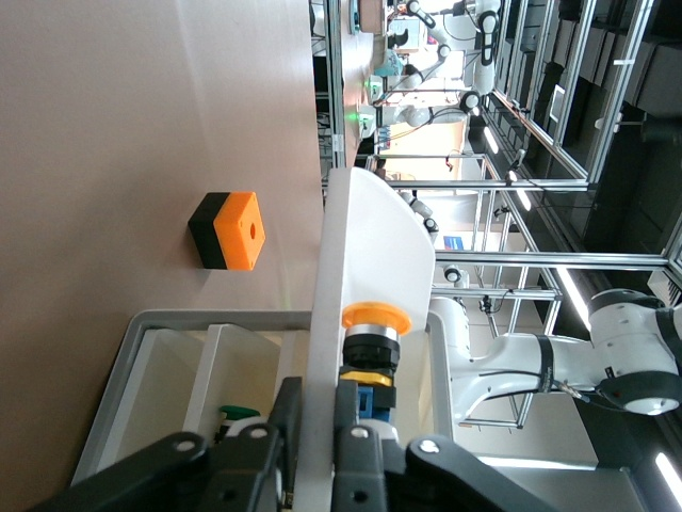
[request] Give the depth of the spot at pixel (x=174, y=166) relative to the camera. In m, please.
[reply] 0.46 m
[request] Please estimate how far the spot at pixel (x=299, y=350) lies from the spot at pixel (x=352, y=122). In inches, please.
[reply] 84 in
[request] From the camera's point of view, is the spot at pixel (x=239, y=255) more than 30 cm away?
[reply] yes
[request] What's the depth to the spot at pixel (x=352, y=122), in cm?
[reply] 233 cm
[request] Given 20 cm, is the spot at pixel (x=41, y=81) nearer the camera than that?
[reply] no
